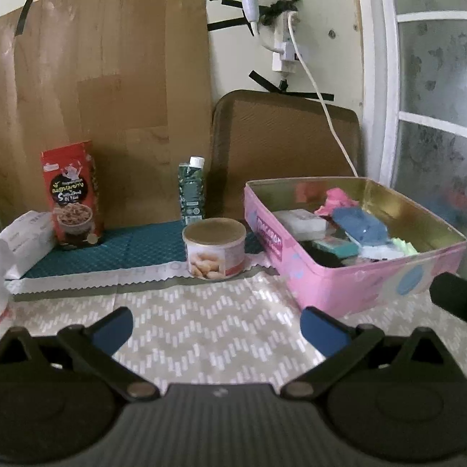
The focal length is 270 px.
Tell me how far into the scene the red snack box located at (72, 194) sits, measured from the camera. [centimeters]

The camera is 39.0 centimeters from the red snack box located at (72, 194).

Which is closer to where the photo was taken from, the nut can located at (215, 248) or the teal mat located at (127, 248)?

Closer: the nut can

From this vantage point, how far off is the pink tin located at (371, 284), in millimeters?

About 249 millimeters from the camera.

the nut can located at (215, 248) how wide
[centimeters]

Best guess: 7.3 centimeters.

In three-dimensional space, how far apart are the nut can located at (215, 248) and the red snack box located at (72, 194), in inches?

approx 10.5 inches

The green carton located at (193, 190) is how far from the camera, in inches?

Close to 19.0 inches.

